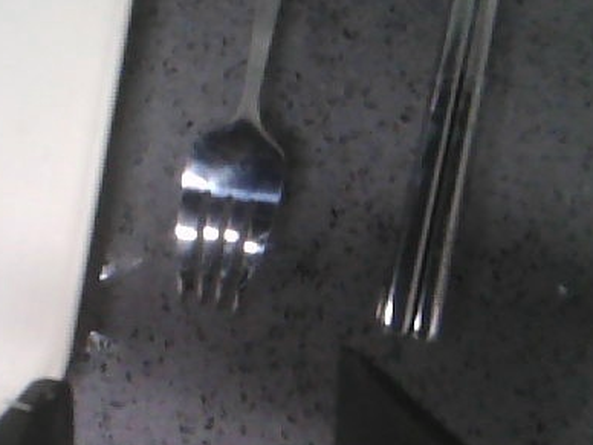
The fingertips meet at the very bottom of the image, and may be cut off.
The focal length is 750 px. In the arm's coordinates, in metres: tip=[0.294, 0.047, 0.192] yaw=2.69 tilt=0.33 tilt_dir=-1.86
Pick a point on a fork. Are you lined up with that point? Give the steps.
Fork: at (234, 172)
Where the gripper would land: (227, 335)
Error right in the image ≈ 0.003 m
Error up in the image ≈ 0.042 m
Image right, in the arm's axes = (cos(yaw), sin(yaw)) = (cos(2.69), sin(2.69)) = (-0.900, 0.436)
Image up, in the arm's axes = (-sin(yaw), cos(yaw)) = (-0.436, -0.900)
Move = error right × image right + error up × image up = 0.003 × (-0.900, 0.436) + 0.042 × (-0.436, -0.900) = (-0.021, -0.036) m
Target = tip + move = (0.294, 0.047) + (-0.021, -0.036) = (0.273, 0.011) m
Distance to move = √((-0.021)² + (-0.036)²) = 0.042 m
Lined up (within 0.02 m)? 0.042 ≥ 0.02, so no
